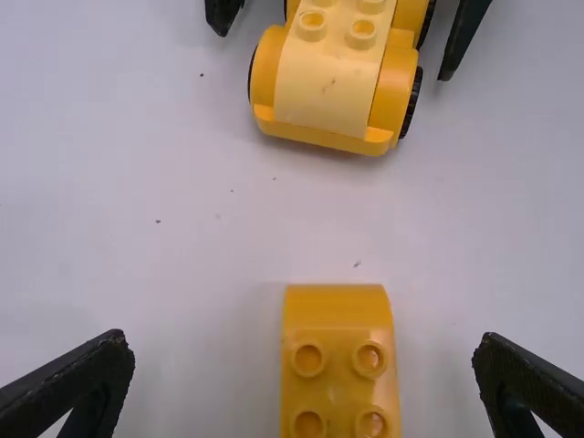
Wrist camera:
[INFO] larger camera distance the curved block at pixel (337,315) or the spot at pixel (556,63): The spot at pixel (556,63)
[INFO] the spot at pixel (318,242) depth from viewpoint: 13.1 centimeters
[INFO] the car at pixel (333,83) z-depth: 11.5 centimeters
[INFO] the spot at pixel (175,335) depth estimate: 12.1 centimeters
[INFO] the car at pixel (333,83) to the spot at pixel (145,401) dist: 11.9 centimeters
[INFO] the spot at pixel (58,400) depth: 6.8 centimeters
